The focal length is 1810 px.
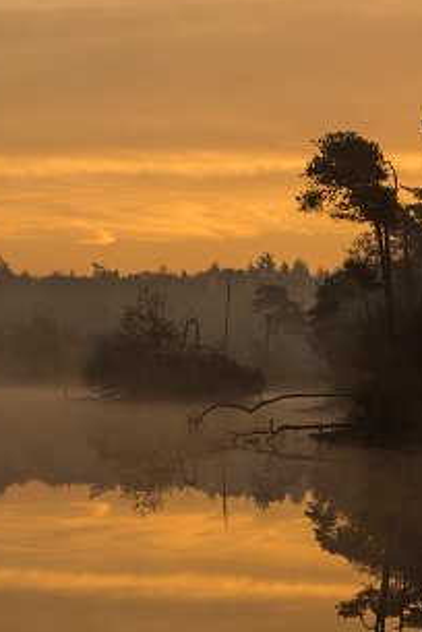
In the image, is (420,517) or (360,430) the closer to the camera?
(420,517)

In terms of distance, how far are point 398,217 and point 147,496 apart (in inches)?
1407

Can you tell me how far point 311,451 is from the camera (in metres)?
55.4

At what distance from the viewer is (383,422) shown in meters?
55.3

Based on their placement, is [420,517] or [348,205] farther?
[348,205]

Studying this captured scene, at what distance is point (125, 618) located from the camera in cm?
1981

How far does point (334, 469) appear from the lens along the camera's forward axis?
47259mm

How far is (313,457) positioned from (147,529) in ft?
72.3

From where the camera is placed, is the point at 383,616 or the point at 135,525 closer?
the point at 383,616

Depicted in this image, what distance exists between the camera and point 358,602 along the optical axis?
70.3ft

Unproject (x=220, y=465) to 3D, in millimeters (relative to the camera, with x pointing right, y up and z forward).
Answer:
(251, -4049, 48914)

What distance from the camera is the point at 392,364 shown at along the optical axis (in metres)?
56.4

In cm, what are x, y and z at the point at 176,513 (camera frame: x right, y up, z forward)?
(-64, -371, 3400)

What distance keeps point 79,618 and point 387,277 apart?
50.6 meters

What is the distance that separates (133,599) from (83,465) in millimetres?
26405

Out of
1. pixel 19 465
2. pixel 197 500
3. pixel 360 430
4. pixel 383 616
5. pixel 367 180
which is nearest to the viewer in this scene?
pixel 383 616

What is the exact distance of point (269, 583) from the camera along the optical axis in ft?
76.6

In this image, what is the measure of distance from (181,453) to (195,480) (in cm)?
1032

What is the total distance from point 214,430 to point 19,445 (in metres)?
13.5

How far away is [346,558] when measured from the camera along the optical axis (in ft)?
86.2

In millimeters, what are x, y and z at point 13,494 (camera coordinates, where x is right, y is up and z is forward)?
(-4070, -3690, 37523)

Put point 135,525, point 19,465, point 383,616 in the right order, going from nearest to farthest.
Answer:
point 383,616 < point 135,525 < point 19,465

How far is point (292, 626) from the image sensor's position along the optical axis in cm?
1946
